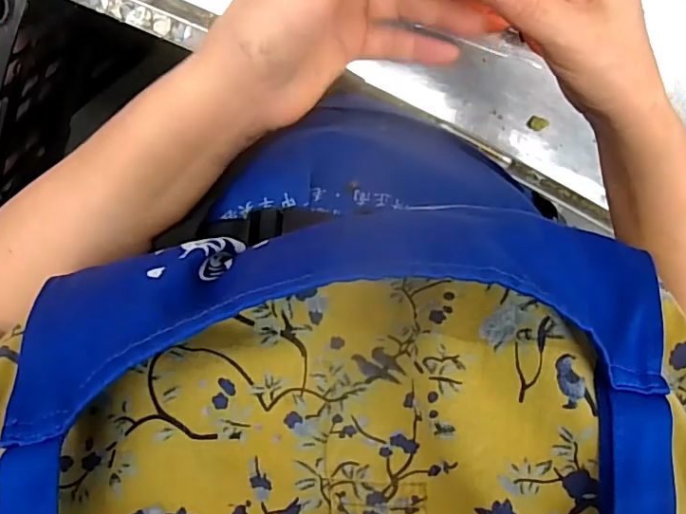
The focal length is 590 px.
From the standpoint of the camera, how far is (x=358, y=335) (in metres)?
0.197

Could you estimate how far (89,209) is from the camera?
233 mm

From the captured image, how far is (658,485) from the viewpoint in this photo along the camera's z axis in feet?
0.484

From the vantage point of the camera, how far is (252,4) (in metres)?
0.201

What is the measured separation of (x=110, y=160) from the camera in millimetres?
229

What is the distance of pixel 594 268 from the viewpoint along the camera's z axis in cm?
19.4

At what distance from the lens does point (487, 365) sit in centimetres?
17.8

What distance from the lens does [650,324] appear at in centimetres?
18.4

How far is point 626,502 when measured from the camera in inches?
5.68
